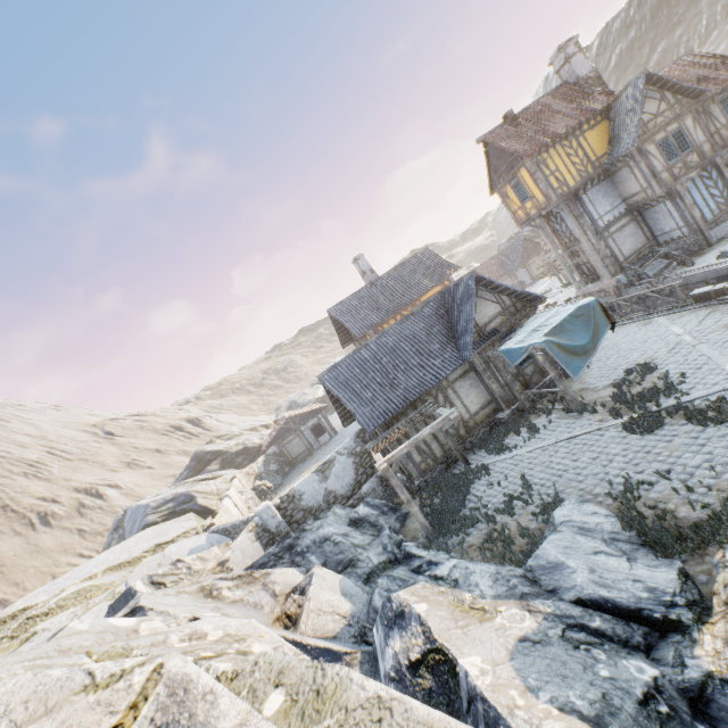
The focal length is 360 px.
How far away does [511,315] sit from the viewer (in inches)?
673

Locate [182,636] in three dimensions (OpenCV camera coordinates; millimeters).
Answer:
(-2922, 4388, 5863)

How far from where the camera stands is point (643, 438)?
33.1ft

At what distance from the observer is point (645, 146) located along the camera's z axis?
19984 mm

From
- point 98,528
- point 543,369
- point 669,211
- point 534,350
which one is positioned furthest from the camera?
point 98,528

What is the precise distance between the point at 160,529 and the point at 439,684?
84.3 feet

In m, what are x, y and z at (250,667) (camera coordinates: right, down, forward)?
(-1.47, 3.93, 4.72)

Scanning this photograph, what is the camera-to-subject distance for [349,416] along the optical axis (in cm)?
1927

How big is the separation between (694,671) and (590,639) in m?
1.21

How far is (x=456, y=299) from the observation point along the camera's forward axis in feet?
55.8

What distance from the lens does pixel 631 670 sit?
5020 millimetres

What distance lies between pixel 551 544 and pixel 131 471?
6856cm

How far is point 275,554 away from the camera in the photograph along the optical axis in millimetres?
12828

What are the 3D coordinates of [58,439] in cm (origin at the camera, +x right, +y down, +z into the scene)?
(-5590, 1385, 6662)

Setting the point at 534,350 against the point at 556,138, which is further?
the point at 556,138

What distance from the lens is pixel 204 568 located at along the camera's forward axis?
1320 centimetres

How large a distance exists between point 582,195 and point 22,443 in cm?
8687

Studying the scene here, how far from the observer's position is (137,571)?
15055 mm

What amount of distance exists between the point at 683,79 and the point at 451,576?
3143 centimetres

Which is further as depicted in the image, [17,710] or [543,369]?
[543,369]

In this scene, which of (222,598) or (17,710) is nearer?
(17,710)

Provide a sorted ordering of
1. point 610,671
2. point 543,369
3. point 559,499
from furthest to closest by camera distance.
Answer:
point 543,369 → point 559,499 → point 610,671

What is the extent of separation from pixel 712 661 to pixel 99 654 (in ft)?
27.0
